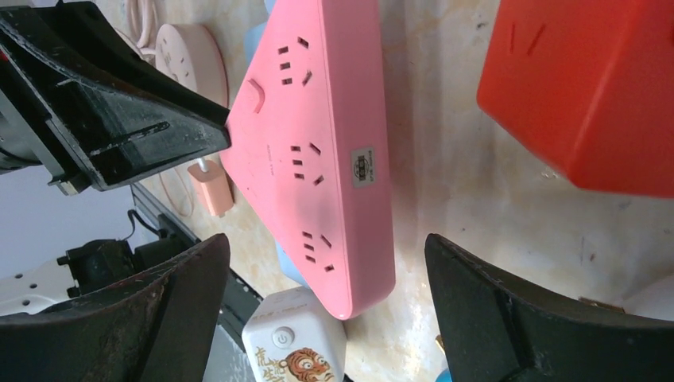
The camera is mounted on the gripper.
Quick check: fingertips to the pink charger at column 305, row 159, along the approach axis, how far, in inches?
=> around 1.1 inches
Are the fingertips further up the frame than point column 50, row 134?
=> no
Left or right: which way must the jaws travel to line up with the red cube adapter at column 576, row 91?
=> right
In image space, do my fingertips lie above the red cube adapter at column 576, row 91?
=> no
